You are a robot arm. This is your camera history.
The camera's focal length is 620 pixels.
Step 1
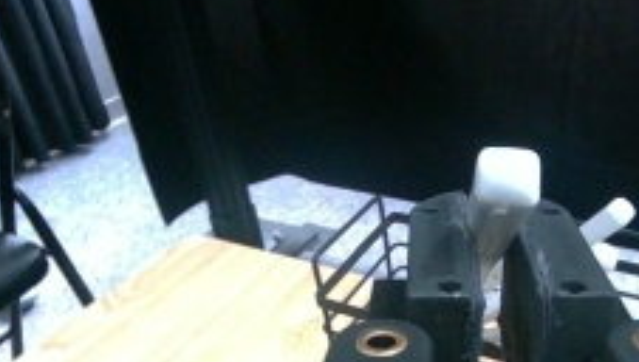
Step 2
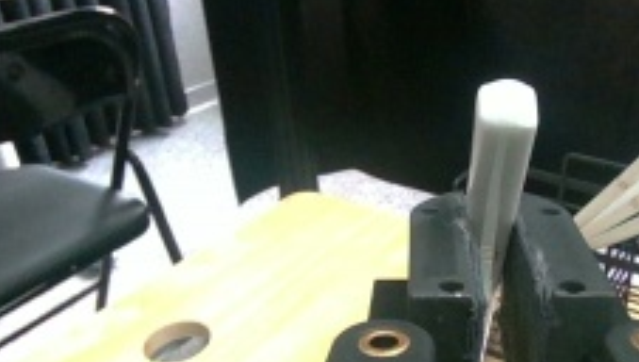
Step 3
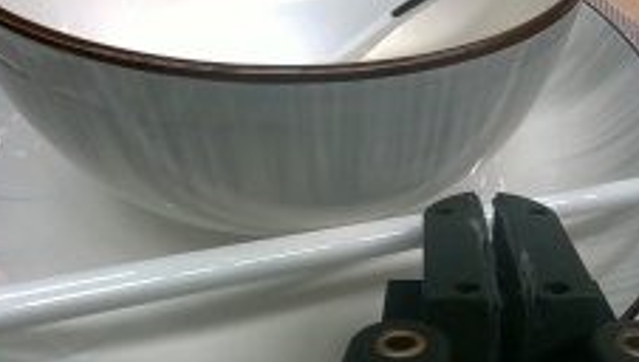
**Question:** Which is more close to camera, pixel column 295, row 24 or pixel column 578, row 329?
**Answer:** pixel column 578, row 329

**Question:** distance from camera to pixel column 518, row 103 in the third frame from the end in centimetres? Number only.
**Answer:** 121

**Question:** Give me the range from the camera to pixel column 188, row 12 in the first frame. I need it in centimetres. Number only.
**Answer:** 138

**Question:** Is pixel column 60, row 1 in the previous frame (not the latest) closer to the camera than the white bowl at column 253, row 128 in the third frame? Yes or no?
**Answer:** No.

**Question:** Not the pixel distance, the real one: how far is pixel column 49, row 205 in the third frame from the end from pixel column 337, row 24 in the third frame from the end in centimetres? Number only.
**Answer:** 121

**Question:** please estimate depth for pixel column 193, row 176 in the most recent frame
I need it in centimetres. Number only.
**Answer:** 10

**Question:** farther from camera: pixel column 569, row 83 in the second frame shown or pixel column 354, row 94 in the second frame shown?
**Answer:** pixel column 354, row 94 in the second frame shown

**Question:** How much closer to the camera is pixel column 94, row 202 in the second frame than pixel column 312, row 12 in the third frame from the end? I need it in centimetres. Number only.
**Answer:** 28

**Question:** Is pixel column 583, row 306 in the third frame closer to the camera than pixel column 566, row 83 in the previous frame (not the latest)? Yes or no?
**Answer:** Yes.

